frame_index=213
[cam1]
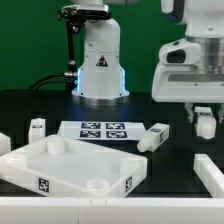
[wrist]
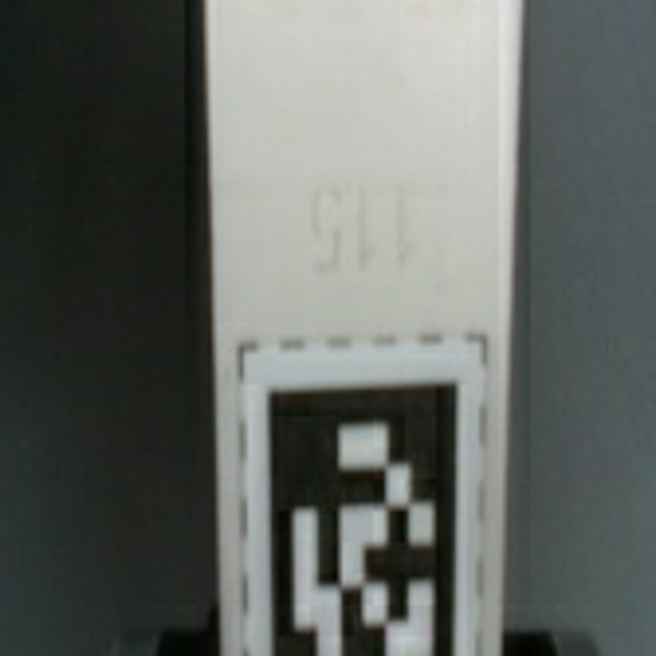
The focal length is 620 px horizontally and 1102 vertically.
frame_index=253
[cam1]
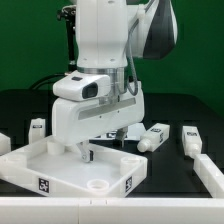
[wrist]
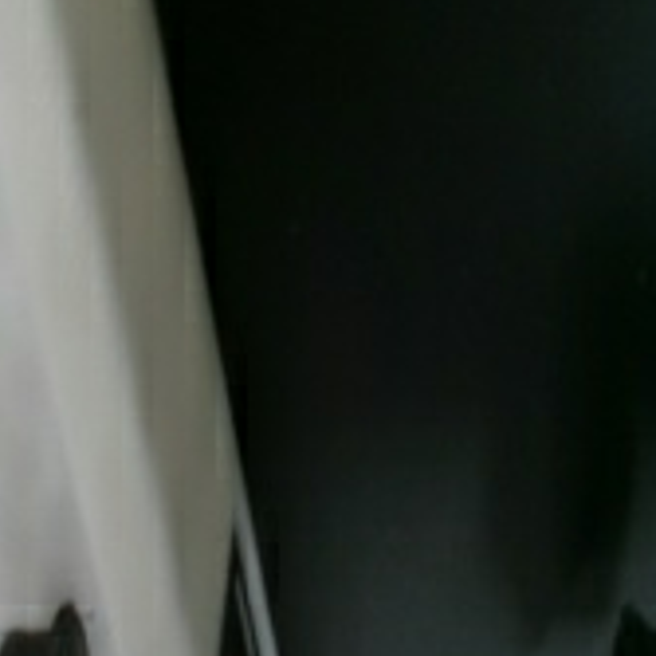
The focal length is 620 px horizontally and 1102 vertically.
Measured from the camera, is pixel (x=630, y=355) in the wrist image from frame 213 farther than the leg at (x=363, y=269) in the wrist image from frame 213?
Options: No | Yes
Yes
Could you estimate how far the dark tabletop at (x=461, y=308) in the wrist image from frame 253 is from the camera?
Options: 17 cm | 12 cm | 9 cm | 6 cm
9 cm
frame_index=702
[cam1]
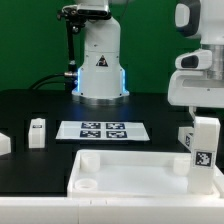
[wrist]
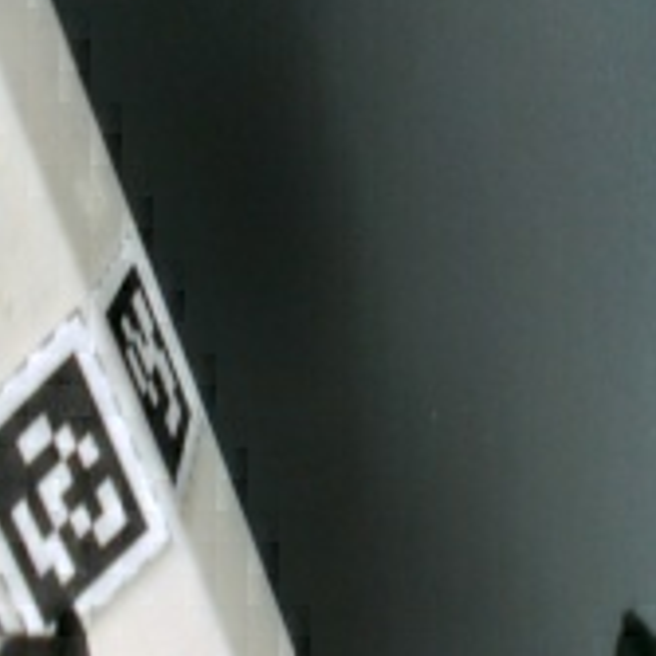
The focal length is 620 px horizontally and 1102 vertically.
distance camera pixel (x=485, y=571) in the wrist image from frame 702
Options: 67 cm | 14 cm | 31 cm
14 cm
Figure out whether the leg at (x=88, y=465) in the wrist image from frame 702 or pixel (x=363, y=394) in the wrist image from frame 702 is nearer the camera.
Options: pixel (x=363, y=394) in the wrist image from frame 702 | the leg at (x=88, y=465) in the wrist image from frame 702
the leg at (x=88, y=465) in the wrist image from frame 702
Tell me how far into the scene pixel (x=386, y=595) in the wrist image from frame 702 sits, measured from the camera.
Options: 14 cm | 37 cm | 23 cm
14 cm
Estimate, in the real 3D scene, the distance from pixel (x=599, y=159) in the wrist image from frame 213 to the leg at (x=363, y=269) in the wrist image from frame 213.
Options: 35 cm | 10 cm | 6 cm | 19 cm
10 cm
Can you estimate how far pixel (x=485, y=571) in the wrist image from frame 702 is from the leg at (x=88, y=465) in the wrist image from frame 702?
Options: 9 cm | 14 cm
9 cm
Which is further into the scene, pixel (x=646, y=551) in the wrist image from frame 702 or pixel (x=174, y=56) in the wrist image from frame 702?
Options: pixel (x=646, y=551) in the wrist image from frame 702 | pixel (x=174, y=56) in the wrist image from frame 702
pixel (x=646, y=551) in the wrist image from frame 702
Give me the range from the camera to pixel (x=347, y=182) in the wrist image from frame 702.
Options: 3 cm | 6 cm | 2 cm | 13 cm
13 cm
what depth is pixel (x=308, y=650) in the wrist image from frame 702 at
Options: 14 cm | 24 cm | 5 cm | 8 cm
14 cm
